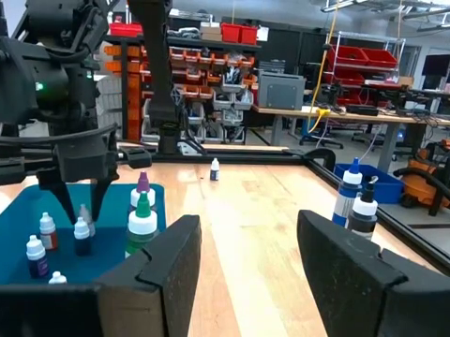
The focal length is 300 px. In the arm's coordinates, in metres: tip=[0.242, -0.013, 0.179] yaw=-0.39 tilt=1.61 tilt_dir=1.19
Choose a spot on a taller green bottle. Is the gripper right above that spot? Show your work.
Taller green bottle: at (142, 225)
Spot straight below the gripper: below the image
Gap right in the image ~ -0.081 m
Gap up in the image ~ 0.163 m
Image right, in the arm's axes = (cos(yaw), sin(yaw)) = (cos(-0.39), sin(-0.39)) = (0.925, -0.380)
Image up, in the arm's axes = (-sin(yaw), cos(yaw)) = (0.380, 0.925)
Move = gap right * image right + gap up * image up = -0.081 * (0.925, -0.380) + 0.163 * (0.380, 0.925) = (-0.013, 0.182) m
New position = tip + move = (0.242, -0.013) + (-0.013, 0.182) = (0.229, 0.169) m
Length of the move = sqrt((-0.013)**2 + 0.182**2) = 0.182 m
Lined up (within 0.02 m)? 0.182 >= 0.02, so no
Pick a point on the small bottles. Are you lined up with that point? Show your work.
Small bottles: at (39, 255)
Spot straight below the gripper: below the image
Gap right in the image ~ -0.201 m
Gap up in the image ~ 0.188 m
Image right, in the arm's axes = (cos(yaw), sin(yaw)) = (cos(-0.39), sin(-0.39)) = (0.925, -0.380)
Image up, in the arm's axes = (-sin(yaw), cos(yaw)) = (0.380, 0.925)
Move = gap right * image right + gap up * image up = -0.201 * (0.925, -0.380) + 0.188 * (0.380, 0.925) = (-0.114, 0.250) m
New position = tip + move = (0.242, -0.013) + (-0.114, 0.250) = (0.128, 0.237) m
Length of the move = sqrt((-0.114)**2 + 0.250**2) = 0.275 m
Lined up (within 0.02 m)? 0.275 >= 0.02, so no
